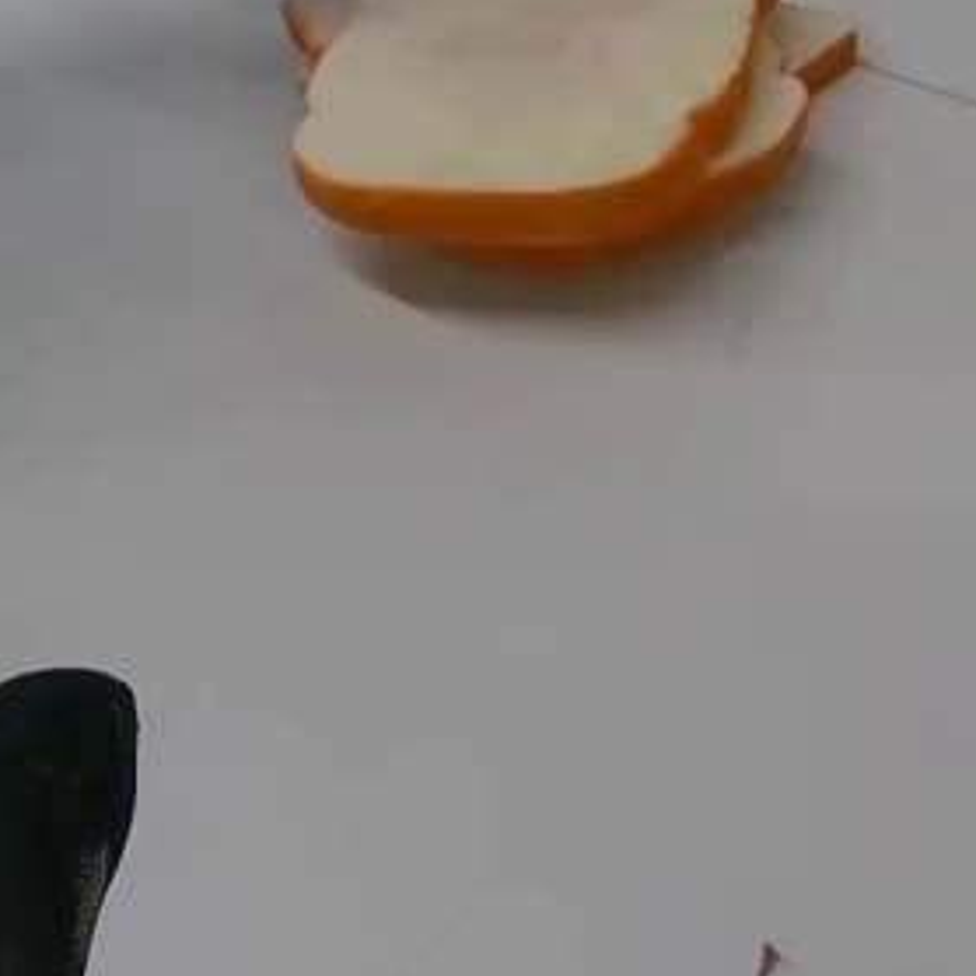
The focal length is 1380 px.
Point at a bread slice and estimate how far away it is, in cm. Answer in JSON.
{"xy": [536, 75], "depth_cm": 34.7}
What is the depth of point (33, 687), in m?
0.097
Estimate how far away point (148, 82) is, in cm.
41.7
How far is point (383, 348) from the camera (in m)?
0.325
